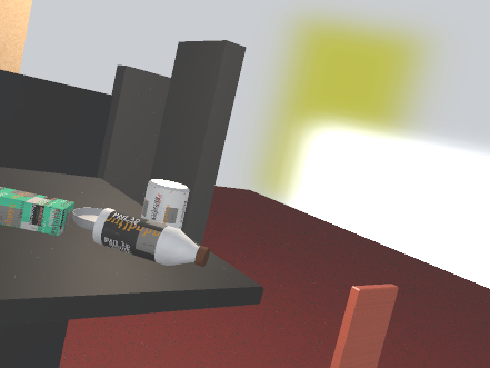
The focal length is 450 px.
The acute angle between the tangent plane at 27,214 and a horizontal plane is 90°.
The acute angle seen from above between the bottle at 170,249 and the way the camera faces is 79°.
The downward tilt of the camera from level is 7°.
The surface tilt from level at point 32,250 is 0°.
